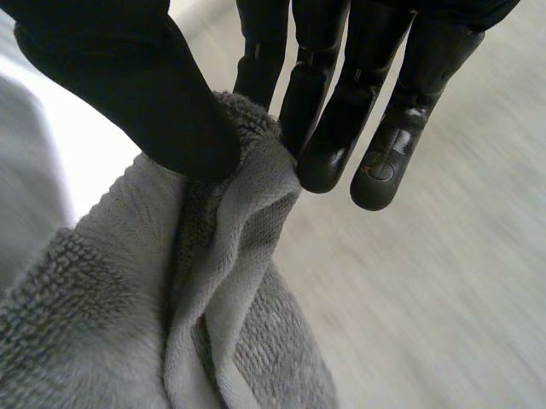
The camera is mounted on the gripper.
Any idea how far the point at <305, 228> is from the point at <469, 63>? Answer in inches. No need to be exact.
around 17 inches
is the camera less than 30 inches away from the point at <305, 228>
Answer yes or no.
yes
What is the distance between the camera and the point at <469, 63>? Answer in inches. No need to be exact.
around 24 inches
how far apart the point at <537, 108> and the point at <442, 270>
Answer in inches. No need to be exact.
around 12 inches
distance camera the point at <442, 270>
Answer in inches. No need to be exact.
around 22 inches
how far is the point at <399, 385> from the point at <477, 146> in real life
Answer in inches. No need to be exact.
around 17 inches
